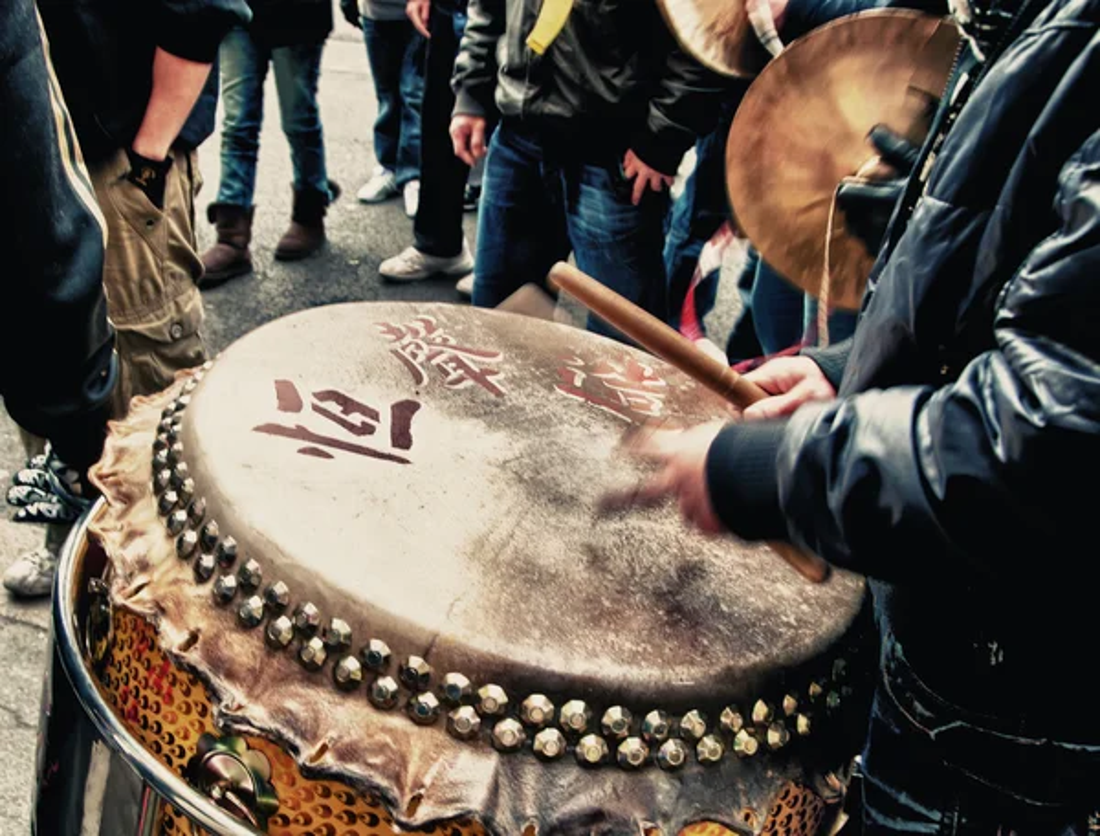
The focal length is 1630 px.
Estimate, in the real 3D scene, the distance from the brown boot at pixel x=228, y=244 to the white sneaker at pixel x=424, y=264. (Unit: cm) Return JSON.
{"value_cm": 47}
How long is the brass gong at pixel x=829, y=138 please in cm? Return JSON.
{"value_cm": 33}
